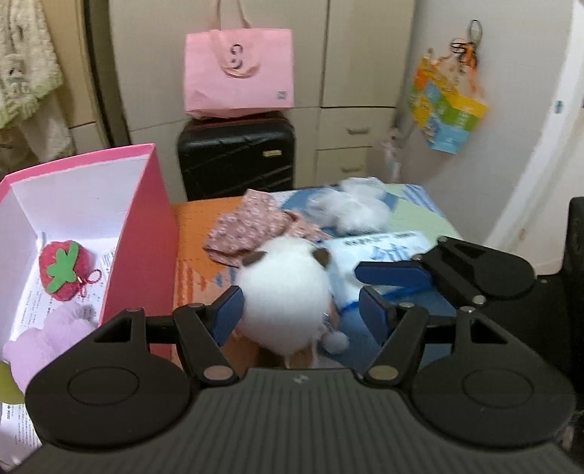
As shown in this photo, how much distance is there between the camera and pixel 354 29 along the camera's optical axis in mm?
763

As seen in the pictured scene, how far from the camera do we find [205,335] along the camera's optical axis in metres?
0.083

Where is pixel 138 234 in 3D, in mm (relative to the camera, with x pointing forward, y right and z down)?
(170, -103, -1)

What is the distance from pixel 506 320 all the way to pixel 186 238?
0.290 m

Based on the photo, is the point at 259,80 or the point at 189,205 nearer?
the point at 189,205

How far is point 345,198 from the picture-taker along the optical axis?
11.02 inches

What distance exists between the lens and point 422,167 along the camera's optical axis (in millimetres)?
975

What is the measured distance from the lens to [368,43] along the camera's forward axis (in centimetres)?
81.1

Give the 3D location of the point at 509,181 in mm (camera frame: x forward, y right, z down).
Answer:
(567, 570, -139)

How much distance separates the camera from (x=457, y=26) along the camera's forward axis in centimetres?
58.6

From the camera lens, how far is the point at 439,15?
64.3 cm

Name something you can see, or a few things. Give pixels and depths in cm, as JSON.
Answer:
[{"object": "floral cloth", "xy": [250, 227], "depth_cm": 22.7}, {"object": "wipes pack", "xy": [382, 249], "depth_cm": 26.8}, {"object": "pink box", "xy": [144, 234], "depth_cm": 18.2}, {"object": "white plush", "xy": [284, 290], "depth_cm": 17.8}]

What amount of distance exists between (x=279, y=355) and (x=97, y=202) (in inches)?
9.09

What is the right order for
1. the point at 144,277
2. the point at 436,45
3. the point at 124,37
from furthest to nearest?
the point at 436,45, the point at 124,37, the point at 144,277

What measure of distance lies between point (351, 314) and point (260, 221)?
0.365 ft

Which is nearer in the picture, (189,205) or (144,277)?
(144,277)

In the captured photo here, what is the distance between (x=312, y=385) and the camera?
0.057 m

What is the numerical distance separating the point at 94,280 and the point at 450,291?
311mm
